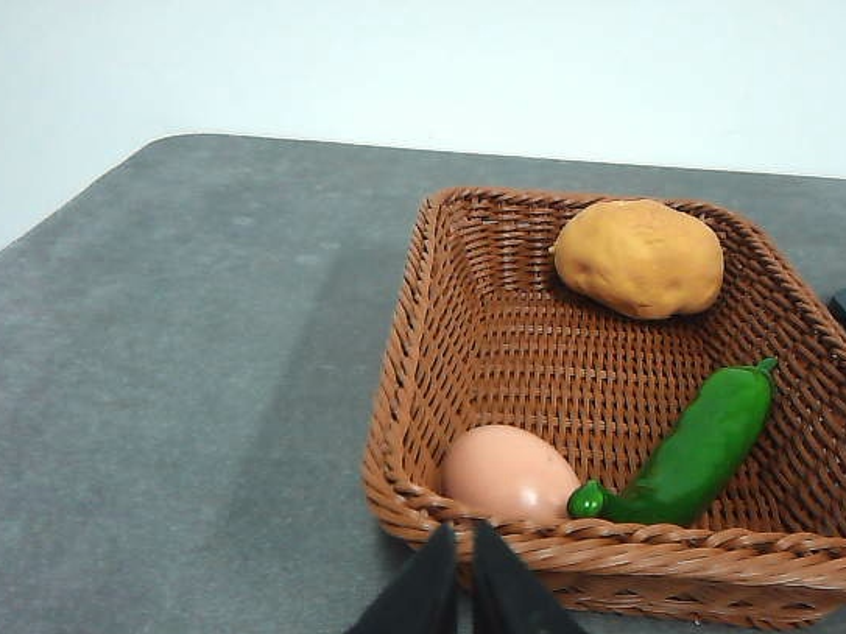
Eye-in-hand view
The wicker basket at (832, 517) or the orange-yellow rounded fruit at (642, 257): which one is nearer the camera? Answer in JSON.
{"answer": "wicker basket"}
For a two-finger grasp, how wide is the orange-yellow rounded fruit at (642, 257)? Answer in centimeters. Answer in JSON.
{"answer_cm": 6.3}
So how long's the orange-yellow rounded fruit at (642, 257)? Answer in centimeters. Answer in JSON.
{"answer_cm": 9.1}
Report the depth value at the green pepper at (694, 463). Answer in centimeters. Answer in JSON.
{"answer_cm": 26.8}
